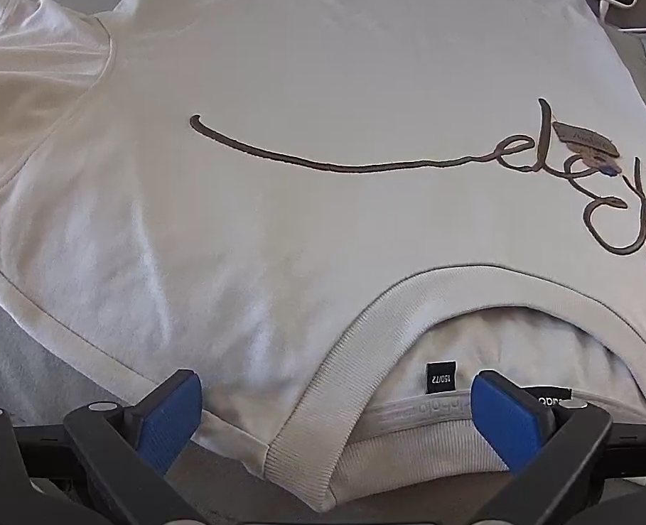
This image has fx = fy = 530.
What's the depth to the spot at (157, 97)?
about 20.5 cm
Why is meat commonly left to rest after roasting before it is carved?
Resting allows the meat to retain more of its juices when it is carved.
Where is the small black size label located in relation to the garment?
The small black size label is attached to the inside of the garment's neckline.
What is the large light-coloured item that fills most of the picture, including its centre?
A light-coloured shirt.
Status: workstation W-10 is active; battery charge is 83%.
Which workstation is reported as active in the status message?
The status message reports that workstation W-10 is active.
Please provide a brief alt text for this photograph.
A pale shirt with dark looping embroidery lies spread out in front of two blue-padded gripper fingers.
